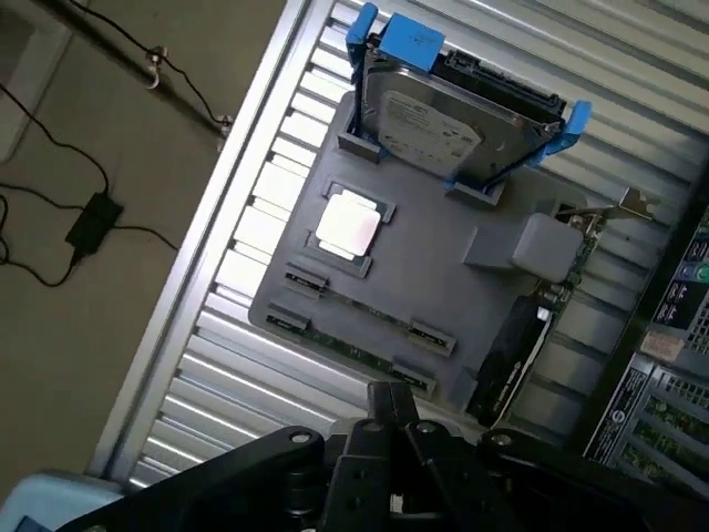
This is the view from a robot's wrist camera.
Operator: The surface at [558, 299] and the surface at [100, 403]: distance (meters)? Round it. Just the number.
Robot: 1.32
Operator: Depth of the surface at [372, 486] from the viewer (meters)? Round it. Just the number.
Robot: 0.08
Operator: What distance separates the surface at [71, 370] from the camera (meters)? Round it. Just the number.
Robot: 1.22
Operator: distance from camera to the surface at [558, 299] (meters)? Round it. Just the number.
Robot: 0.29
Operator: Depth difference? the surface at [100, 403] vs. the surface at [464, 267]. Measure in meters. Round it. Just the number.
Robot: 0.87
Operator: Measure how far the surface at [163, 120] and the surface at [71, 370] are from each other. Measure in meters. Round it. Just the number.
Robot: 0.75
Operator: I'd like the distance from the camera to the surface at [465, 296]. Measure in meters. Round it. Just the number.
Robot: 0.35
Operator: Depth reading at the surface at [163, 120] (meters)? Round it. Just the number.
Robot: 1.19
